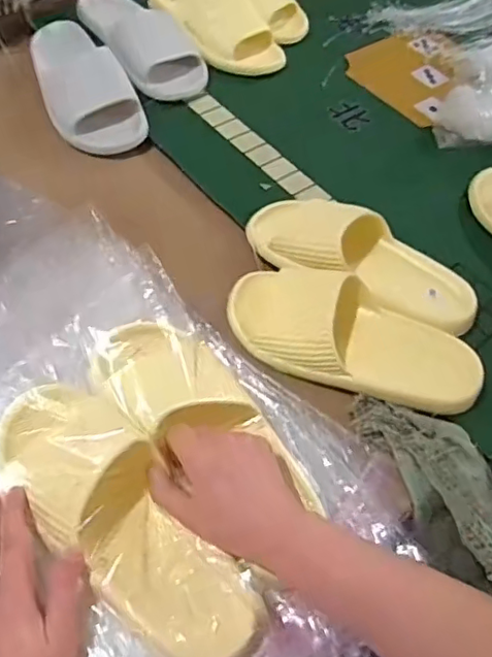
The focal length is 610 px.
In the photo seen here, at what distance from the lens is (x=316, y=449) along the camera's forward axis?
1.777ft

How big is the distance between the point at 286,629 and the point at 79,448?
20.6 centimetres

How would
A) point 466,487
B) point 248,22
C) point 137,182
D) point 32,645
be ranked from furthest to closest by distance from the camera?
point 248,22 → point 137,182 → point 466,487 → point 32,645

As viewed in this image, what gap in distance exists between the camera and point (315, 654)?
456 mm

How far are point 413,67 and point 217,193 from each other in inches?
16.65

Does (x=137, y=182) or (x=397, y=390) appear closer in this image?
(x=397, y=390)

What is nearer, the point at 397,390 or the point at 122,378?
the point at 122,378

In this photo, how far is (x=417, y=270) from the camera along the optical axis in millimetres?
664

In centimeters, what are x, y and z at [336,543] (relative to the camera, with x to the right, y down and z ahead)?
(6.6, 15.5, 44.8)

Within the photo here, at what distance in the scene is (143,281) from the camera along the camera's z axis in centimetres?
57.1

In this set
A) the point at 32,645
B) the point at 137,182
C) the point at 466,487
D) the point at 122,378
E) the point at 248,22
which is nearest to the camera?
the point at 32,645

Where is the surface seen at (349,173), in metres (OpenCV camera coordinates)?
(0.131, -0.197, 0.780)

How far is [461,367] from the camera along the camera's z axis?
1.920ft

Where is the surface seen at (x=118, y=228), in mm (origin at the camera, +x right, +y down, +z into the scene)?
(-152, -119, 718)

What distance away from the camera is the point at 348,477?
0.534 metres

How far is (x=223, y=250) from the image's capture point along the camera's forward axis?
686mm

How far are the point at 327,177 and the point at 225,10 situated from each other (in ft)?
0.964

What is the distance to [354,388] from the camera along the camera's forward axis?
58.7cm

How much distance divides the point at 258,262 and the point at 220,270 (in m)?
0.044

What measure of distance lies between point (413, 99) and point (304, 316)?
487mm

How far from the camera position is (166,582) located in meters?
0.452

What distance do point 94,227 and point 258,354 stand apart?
0.201 meters

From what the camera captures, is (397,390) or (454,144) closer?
(397,390)
